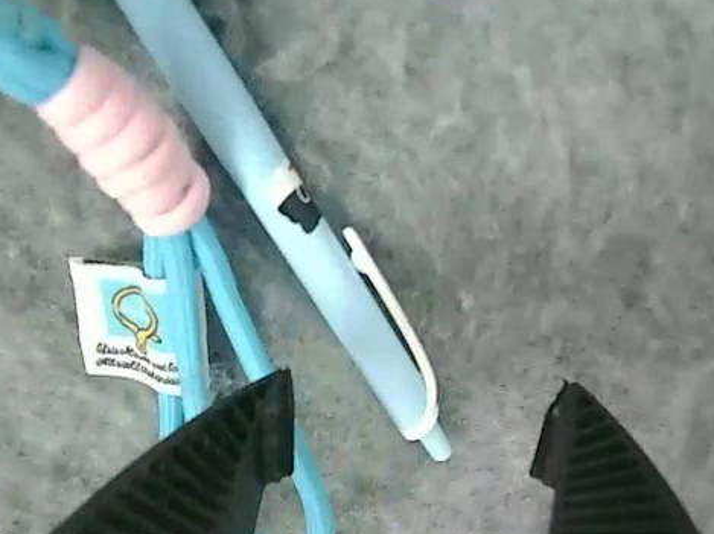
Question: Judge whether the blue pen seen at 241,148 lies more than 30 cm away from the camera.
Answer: no

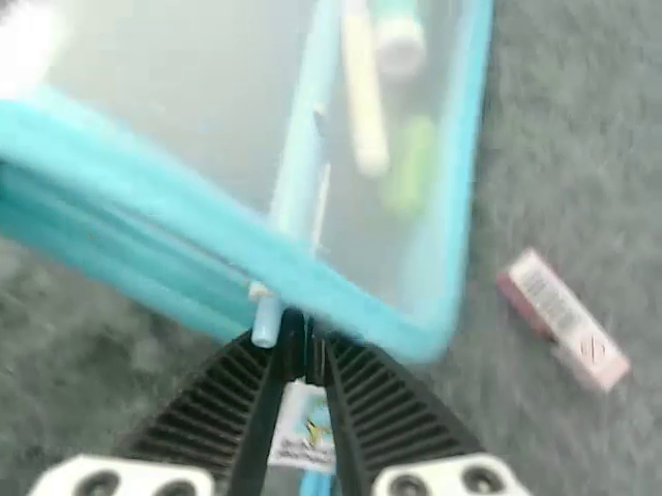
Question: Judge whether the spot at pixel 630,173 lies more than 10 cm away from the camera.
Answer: yes

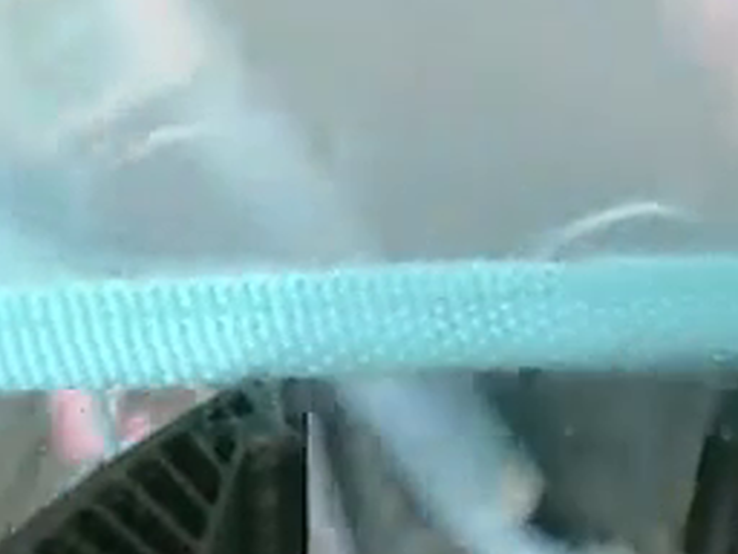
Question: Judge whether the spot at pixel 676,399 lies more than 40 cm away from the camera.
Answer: no

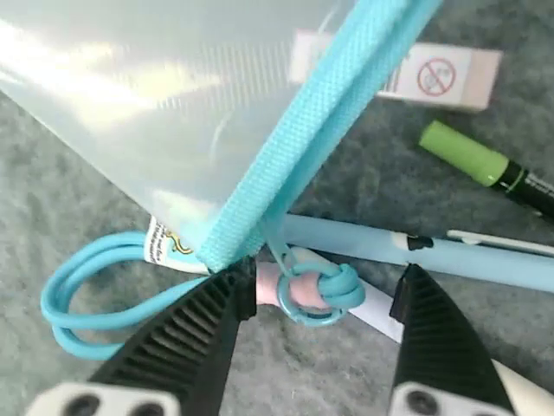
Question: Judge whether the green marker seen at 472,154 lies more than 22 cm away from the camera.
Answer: no

